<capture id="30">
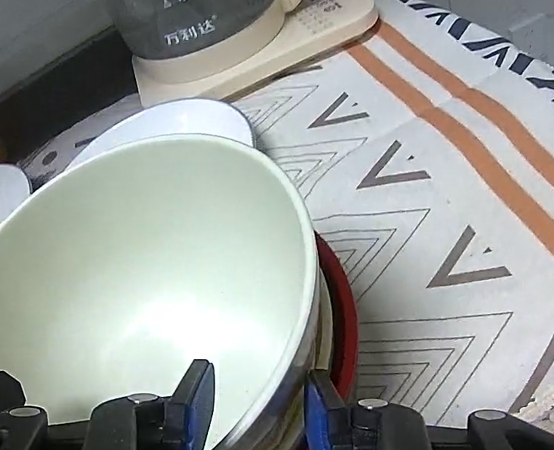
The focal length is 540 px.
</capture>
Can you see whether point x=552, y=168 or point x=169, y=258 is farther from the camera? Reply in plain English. Of point x=552, y=168 and point x=169, y=258, the more remote from the camera is point x=552, y=168.
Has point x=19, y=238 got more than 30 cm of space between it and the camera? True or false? False
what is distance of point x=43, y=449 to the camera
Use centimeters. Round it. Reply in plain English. From the viewpoint of this photo, point x=43, y=449 is 8 cm away.
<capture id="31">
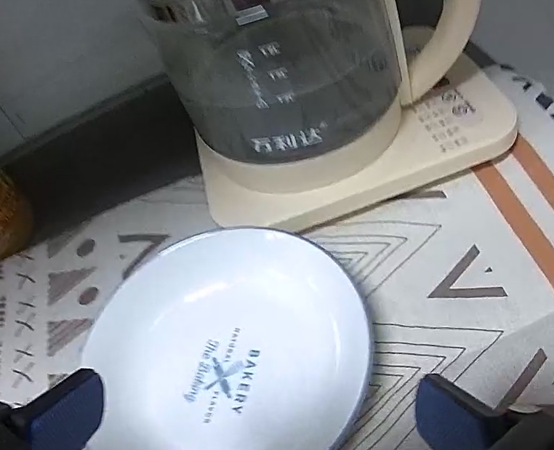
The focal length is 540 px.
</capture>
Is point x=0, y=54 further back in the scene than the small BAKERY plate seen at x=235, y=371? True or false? True
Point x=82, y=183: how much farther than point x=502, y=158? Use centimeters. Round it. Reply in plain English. From the camera, point x=82, y=183 is more distant than point x=502, y=158 by 10 cm.
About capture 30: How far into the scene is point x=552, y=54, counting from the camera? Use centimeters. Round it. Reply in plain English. The distance from the camera to point x=552, y=54 is 84 cm.
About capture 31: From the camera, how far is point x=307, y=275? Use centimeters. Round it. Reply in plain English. Relative to the camera, point x=307, y=275 sits at a depth of 31 cm.
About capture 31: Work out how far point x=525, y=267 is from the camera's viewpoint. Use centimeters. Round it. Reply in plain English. Seen from the camera, point x=525, y=267 lies at a depth of 29 cm.
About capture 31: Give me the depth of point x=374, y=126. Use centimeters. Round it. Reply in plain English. The z-distance from the camera to point x=374, y=126 is 33 cm.
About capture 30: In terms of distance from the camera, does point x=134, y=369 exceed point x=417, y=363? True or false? False
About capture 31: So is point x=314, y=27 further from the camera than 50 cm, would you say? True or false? False
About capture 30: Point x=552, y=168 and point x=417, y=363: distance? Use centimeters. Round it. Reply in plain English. The 3D distance between point x=552, y=168 and point x=417, y=363 comes to 15 cm.
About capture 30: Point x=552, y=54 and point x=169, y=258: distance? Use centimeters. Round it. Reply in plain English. In the real scene, point x=552, y=54 and point x=169, y=258 are separated by 89 cm, point to point.
